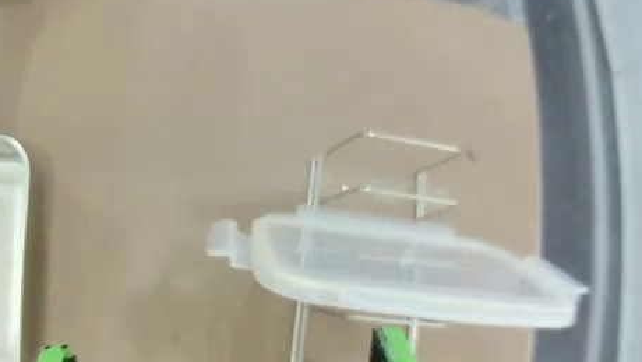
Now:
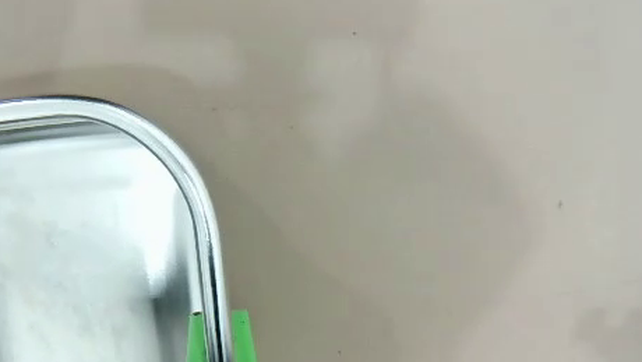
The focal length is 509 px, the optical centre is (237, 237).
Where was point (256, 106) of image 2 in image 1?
[52, 161]
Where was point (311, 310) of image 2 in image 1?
[82, 238]
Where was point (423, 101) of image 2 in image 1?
[112, 147]
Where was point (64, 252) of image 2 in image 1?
out of view
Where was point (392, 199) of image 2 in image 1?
[106, 186]
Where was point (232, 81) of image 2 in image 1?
[43, 153]
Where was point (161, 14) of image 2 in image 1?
[18, 133]
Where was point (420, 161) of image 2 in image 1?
[114, 170]
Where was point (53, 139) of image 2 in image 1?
out of view
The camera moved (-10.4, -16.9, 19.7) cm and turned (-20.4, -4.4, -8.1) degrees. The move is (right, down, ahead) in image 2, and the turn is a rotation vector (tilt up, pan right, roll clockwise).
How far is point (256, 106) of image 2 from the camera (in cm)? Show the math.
Same point in image 1: (52, 161)
Lens distortion: too large to triangulate
Depth by eye ≈ 14.3 cm
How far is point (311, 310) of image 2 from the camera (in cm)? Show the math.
Same point in image 1: (82, 238)
Lens distortion: small
Without the rotation = (82, 238) rotated by (20.4, 4.4, 8.1) degrees = (129, 30)
Disparity in y = 30 - 310 = -280 px
Pixels from centre = 30 - 237 = -207 px
Depth = (focal length × move down - pixels from centre × move ahead) / disparity = (509 × (-16.9) - (-207) × 19.7) / (-280) = (-8602.1 - (-4077.9)) / (-280) = -4524.2 / (-280) = 16.2 cm
